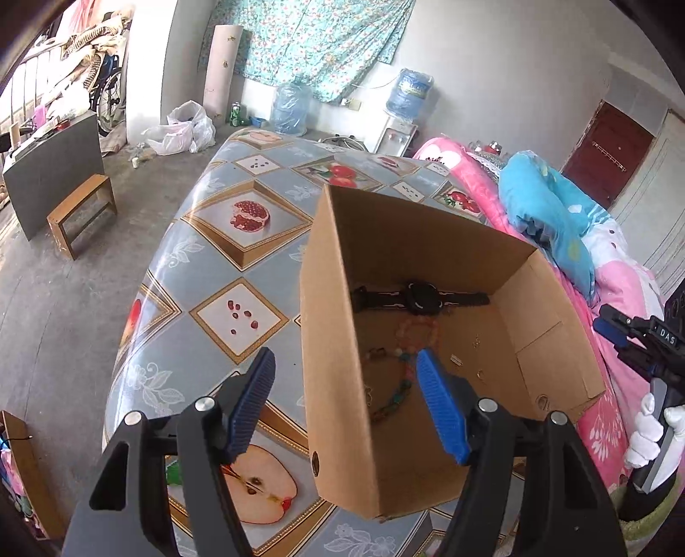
point (478, 313) z-depth (metres): 0.332
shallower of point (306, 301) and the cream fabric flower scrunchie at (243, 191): not in the image
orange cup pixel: not in view
the tabletop at (239, 256) depth estimate (metres): 0.268
point (145, 120) → the black watch at (421, 297) length (metres): 1.810
